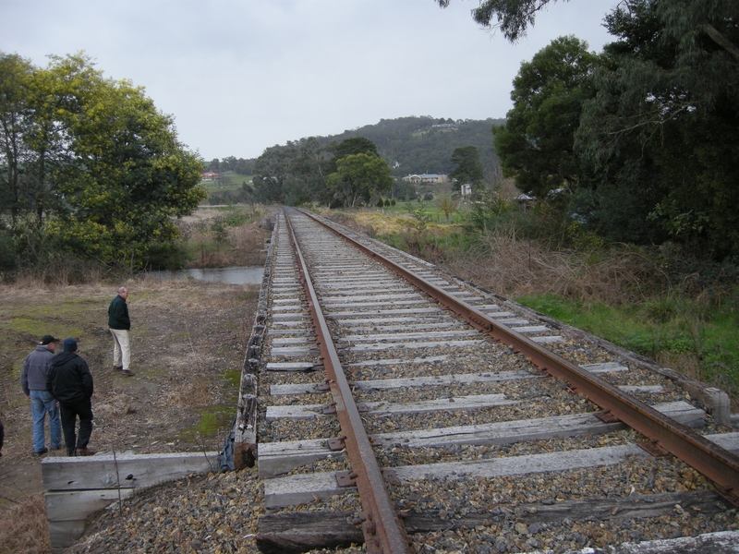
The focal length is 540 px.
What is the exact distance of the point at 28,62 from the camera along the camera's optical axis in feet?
55.7

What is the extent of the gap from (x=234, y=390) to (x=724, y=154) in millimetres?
9221

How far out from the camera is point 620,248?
39.4 ft

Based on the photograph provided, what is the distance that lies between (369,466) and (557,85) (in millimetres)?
17012

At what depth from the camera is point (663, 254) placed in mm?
10719

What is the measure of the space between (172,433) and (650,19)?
12.6m

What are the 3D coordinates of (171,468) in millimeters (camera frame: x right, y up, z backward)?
(-1347, -1303, -3646)

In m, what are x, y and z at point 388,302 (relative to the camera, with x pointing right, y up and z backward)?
(0.28, -0.37, -7.90)

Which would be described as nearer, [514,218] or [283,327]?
[283,327]

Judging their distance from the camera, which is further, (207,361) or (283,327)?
(207,361)

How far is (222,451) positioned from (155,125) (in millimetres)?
18716

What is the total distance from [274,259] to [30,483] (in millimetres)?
8152

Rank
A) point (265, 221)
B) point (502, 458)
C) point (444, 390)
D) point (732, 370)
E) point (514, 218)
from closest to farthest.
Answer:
point (502, 458) → point (444, 390) → point (732, 370) → point (514, 218) → point (265, 221)

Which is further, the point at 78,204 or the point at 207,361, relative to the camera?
the point at 78,204

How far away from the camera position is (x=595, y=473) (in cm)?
311

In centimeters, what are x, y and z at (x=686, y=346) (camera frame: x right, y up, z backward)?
(388, -85, -656)

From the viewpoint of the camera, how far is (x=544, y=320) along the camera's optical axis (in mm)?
6391

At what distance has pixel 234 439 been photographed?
3.59m

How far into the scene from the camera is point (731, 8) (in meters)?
7.85

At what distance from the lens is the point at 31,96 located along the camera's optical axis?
16.8 meters

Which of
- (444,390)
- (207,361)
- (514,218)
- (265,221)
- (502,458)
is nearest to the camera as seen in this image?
(502,458)

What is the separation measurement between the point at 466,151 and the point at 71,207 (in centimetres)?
6220

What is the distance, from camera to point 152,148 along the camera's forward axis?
19.8 metres
